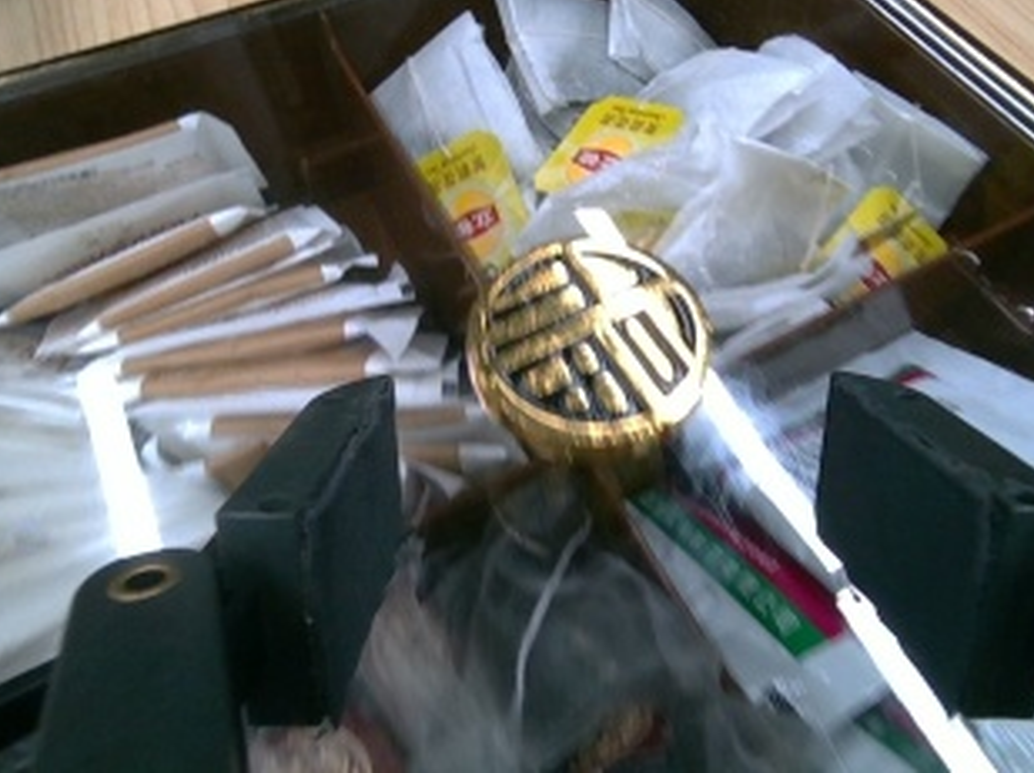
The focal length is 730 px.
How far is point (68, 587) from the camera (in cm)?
11.0
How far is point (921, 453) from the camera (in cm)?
7.6
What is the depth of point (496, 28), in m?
0.19
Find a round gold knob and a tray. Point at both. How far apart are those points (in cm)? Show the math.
Round gold knob: at (587, 353), depth ≈ 9.6 cm
Tray: at (1008, 122), depth ≈ 16.3 cm
Difference across the image ≈ 11.3 cm
Depth difference = 16.3 − 9.6 = 6.7 cm
Distance = √(difference across the image² + depth difference²) = √(11.3² + 6.7²) = 13.1 cm
